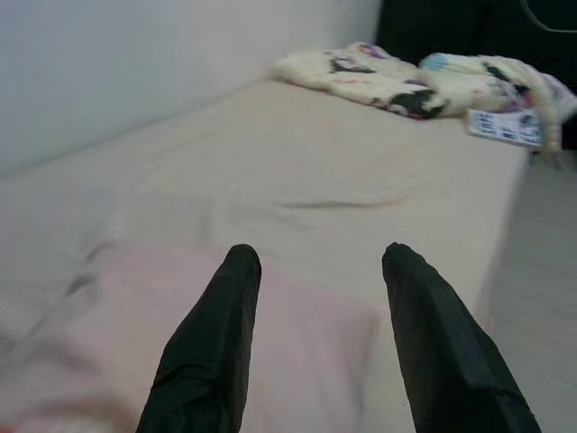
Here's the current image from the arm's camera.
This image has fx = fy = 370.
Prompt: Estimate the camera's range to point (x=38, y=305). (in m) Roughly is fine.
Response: 0.48 metres from the camera.

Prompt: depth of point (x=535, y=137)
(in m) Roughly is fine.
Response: 1.08 metres, roughly.

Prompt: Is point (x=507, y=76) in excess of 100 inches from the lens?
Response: No

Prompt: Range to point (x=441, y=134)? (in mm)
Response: Point (x=441, y=134) sits about 1034 millimetres away.

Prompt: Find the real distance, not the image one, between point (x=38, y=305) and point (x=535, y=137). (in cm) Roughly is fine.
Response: That's roughly 126 centimetres.

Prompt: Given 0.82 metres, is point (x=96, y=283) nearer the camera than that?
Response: Yes

